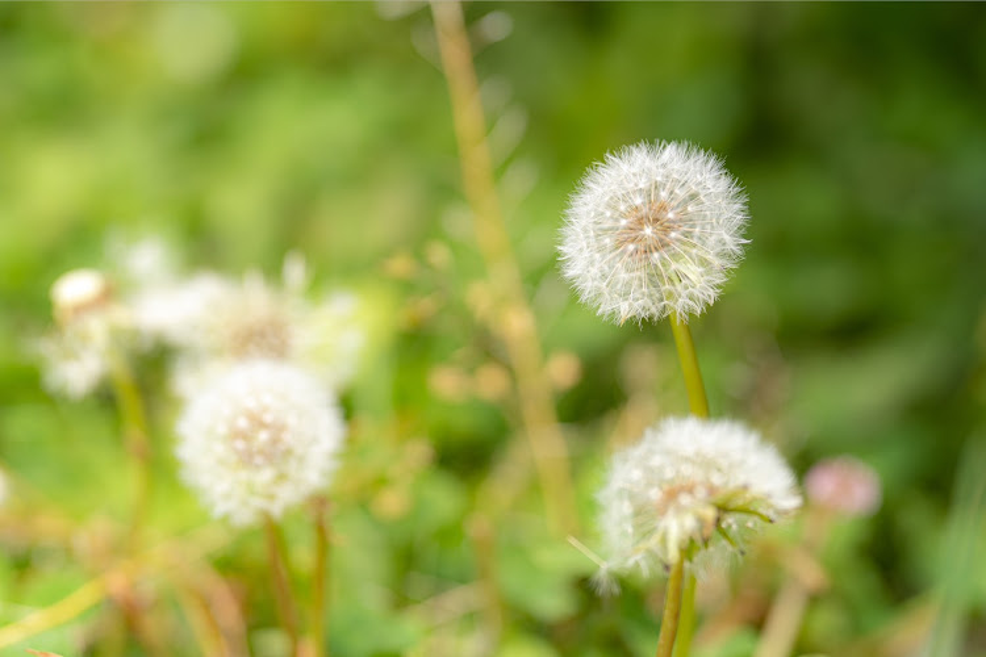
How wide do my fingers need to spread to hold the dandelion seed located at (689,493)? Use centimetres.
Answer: ~4.1 cm
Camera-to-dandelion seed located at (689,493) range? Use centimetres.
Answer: ~30.2 cm
